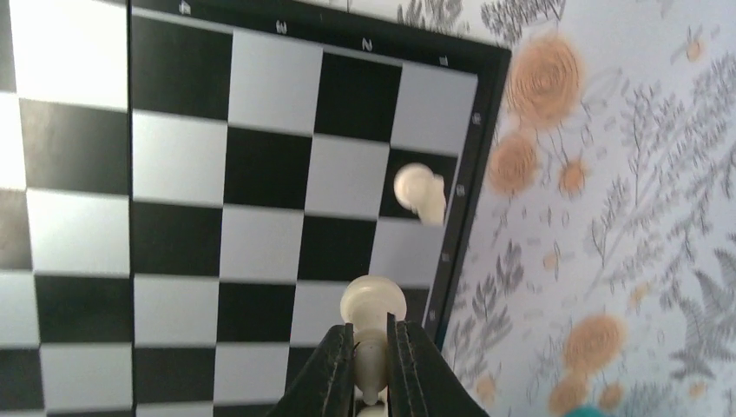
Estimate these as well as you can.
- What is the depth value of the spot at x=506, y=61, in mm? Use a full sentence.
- The spot at x=506, y=61 appears at a camera distance of 155 millimeters.
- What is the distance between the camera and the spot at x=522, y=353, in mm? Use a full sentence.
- The camera sees the spot at x=522, y=353 at a depth of 228 millimeters.
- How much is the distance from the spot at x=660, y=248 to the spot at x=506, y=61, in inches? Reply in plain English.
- Straight-line distance, the spot at x=660, y=248 to the spot at x=506, y=61: 6.6 inches.
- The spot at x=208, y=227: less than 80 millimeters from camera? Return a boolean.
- false
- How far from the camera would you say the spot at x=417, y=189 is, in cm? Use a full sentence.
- The camera sees the spot at x=417, y=189 at a depth of 14.5 centimeters.
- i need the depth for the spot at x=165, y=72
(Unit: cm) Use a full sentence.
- The camera is separated from the spot at x=165, y=72 by 12.8 centimeters.
